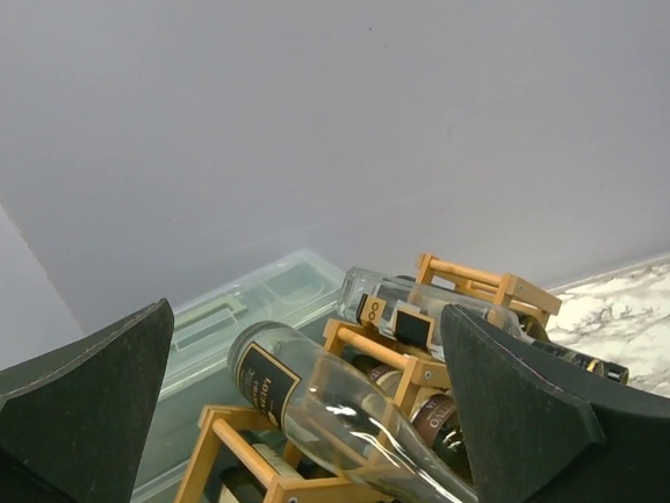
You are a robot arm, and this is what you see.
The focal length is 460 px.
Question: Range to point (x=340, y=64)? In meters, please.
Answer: Roughly 0.637 m

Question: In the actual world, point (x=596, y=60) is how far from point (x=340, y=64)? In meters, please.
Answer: Roughly 0.385 m

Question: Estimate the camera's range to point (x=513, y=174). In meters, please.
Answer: Roughly 0.739 m

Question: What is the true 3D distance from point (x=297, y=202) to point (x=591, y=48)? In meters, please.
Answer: Roughly 0.491 m

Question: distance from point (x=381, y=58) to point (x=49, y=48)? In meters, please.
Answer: Roughly 0.439 m

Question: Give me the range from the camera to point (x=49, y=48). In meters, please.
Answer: Roughly 0.577 m

